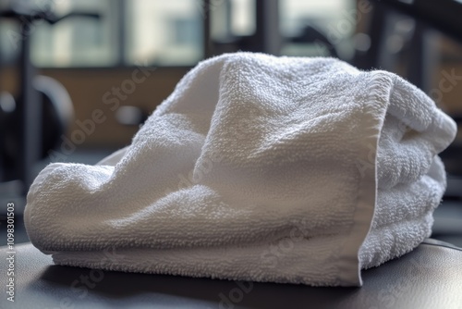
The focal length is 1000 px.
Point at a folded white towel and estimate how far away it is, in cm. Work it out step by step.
Position in the image: (258, 179)
Opposite edges: (25, 219), (450, 142)
Apparent size = √((450 - 25)² + (219 - 142)²) = 432 px
True size ≈ 32.0 cm
Depth = focal length · true size / apparent size = 1000 · 32.0 / 432 = 74.1 cm
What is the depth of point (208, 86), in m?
0.81
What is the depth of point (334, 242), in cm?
70.0
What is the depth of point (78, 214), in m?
0.76
